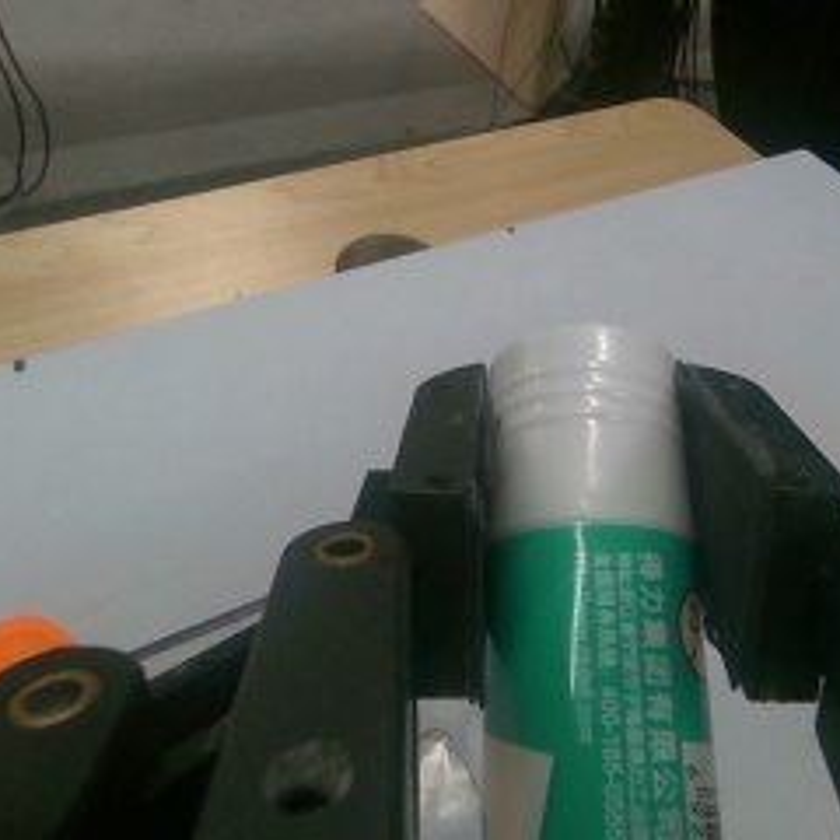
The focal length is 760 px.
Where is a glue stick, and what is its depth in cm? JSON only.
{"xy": [600, 757], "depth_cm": 7.5}
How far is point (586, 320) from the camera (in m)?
0.313
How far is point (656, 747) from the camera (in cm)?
7.6
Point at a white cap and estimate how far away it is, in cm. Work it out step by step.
Position in the image: (589, 449)
Opposite edges: (498, 430), (677, 430)
Apparent span = 677 - 498 = 179 px
Real span: about 2.3 cm
Distance from the camera = focal length * real span / apparent span = 760 * 2.3 / 179 = 9.8 cm
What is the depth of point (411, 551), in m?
0.078
